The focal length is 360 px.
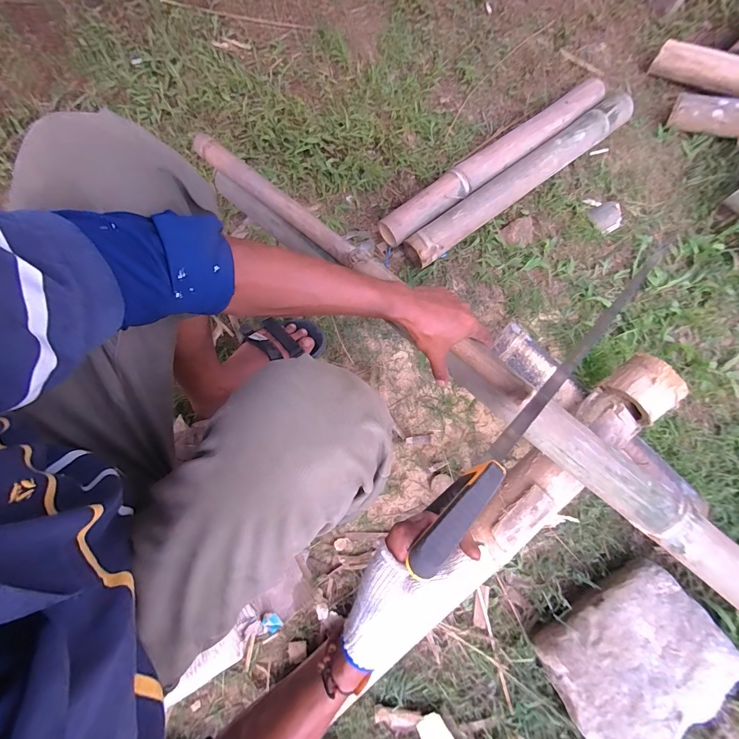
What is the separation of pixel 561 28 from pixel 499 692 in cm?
149.7

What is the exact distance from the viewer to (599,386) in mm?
594

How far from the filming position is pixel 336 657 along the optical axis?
33.6 cm

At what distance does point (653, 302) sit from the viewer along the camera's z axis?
2.453ft

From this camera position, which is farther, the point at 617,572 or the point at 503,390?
the point at 617,572

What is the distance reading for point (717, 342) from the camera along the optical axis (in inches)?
28.90

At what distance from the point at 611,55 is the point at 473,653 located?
1424 mm

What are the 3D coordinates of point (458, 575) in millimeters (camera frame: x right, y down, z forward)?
(139, 321, 557)

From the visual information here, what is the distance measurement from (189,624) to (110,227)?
30.4 centimetres

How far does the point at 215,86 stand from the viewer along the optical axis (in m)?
0.874

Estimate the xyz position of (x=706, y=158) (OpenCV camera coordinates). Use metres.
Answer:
(0.770, -0.483, 0.818)

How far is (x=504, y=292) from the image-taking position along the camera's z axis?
78.8cm

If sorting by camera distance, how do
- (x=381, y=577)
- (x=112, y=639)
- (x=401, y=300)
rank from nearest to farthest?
(x=112, y=639), (x=381, y=577), (x=401, y=300)

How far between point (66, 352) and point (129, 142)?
19.6 cm

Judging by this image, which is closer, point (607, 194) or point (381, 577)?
point (381, 577)

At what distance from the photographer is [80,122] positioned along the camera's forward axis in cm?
28.7

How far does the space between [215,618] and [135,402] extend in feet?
0.749

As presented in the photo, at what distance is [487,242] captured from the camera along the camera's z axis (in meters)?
0.789

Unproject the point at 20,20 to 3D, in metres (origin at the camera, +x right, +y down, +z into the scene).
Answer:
(-0.898, -0.896, 0.919)

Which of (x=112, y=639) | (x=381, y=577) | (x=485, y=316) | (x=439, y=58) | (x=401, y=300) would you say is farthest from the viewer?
(x=439, y=58)

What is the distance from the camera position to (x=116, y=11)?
936 millimetres

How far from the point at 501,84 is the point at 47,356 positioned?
1105 millimetres

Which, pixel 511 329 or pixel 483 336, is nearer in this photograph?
pixel 483 336
